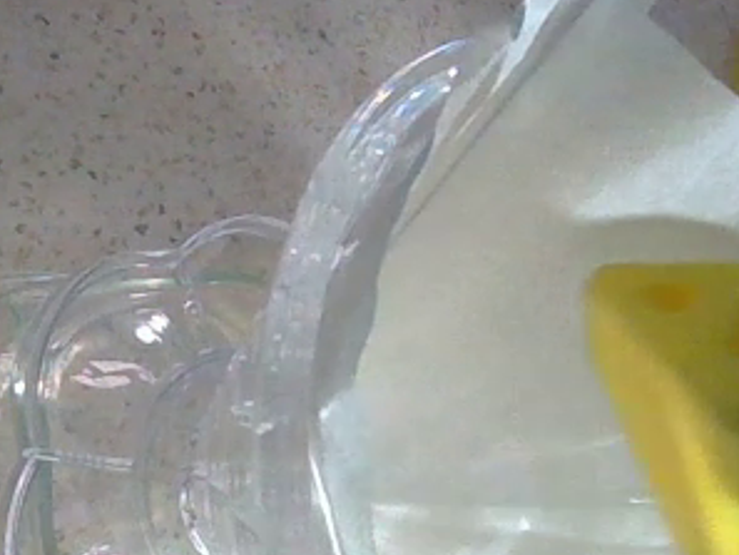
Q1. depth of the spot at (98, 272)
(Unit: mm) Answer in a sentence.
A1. That's 263 millimetres.

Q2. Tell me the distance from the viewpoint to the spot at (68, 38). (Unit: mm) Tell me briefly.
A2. Approximately 274 millimetres.

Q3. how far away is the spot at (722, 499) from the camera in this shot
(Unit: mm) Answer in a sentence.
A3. That's 101 millimetres.

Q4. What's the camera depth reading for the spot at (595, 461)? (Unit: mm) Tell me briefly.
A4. Approximately 150 millimetres.

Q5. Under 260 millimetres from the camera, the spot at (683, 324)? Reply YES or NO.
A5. YES

